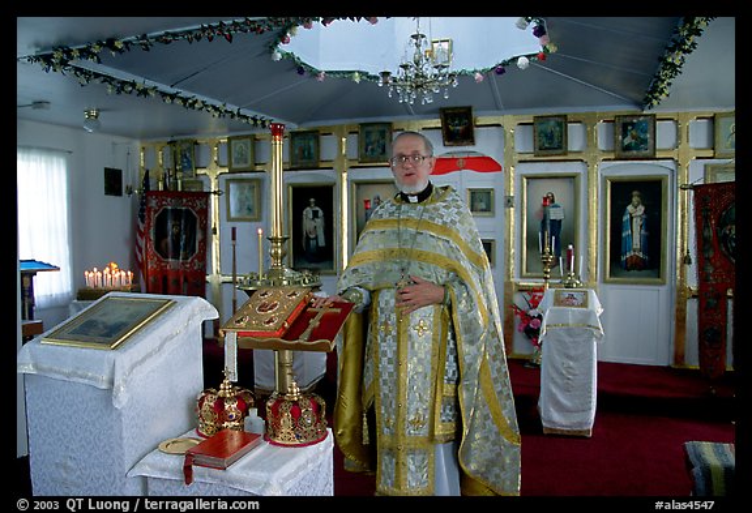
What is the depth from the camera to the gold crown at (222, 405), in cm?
253.5
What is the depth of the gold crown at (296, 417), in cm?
236.7
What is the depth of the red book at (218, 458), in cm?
224.0
